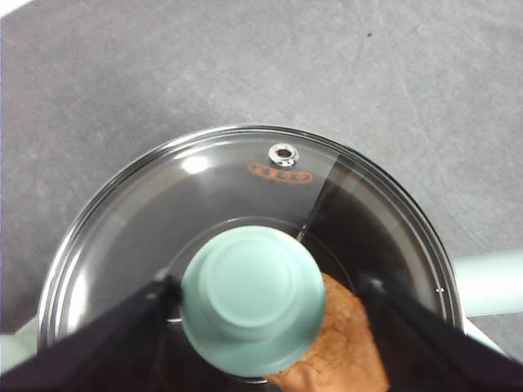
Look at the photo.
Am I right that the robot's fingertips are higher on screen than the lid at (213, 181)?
No
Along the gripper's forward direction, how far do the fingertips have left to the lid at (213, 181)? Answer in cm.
About 6.6 cm
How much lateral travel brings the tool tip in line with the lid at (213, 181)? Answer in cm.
Left: 2.7 cm
